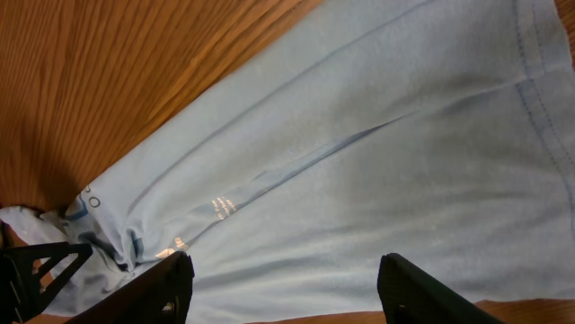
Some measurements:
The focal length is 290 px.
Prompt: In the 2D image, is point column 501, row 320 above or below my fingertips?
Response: below

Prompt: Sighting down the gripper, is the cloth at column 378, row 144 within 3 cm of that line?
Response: no

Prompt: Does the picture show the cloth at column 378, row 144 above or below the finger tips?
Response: above

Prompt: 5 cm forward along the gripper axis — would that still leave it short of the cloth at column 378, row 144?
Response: yes

